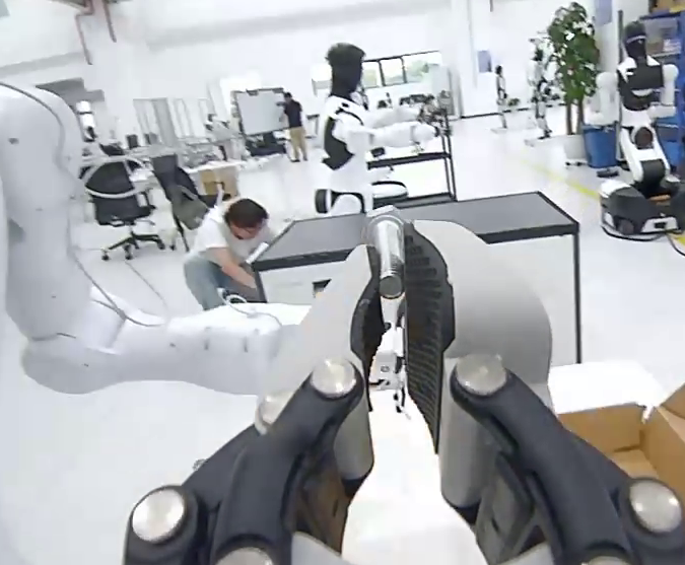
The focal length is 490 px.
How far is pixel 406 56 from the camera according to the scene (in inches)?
240.65

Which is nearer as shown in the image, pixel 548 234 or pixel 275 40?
pixel 548 234

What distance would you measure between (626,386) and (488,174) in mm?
4183

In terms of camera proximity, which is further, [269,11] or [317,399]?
[269,11]

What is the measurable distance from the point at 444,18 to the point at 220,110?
3.109m

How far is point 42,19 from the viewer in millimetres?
6183

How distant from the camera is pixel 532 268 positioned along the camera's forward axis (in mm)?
1039

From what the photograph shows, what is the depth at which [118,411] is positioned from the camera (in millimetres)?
2291

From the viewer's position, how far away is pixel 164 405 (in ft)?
7.415

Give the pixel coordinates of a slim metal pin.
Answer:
[388,251]

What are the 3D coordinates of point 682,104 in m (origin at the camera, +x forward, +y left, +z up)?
(3.164, -2.510, 1.337)

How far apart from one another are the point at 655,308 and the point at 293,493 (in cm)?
254.7

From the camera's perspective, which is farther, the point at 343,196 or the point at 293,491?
the point at 343,196

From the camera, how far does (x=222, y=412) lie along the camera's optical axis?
2124 millimetres

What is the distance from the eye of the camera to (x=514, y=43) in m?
5.721

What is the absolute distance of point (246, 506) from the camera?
71 millimetres

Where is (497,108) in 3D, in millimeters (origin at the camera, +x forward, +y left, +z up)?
(5932, -1921, 2245)

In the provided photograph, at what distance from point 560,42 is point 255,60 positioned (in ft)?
12.739
